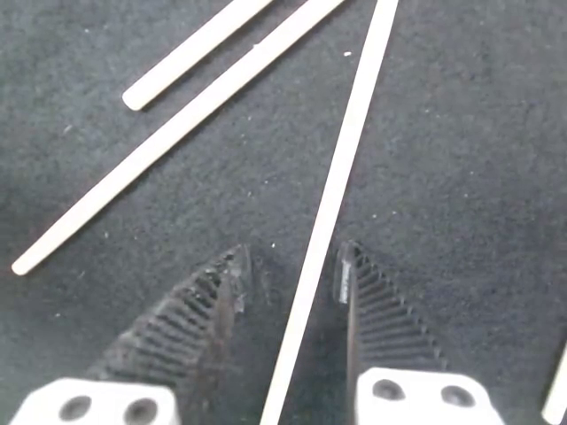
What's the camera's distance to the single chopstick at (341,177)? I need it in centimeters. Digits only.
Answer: 12.0
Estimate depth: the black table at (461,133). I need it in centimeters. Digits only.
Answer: 11.9
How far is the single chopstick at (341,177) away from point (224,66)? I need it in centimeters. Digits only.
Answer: 4.6
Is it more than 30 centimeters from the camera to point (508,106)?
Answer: No.
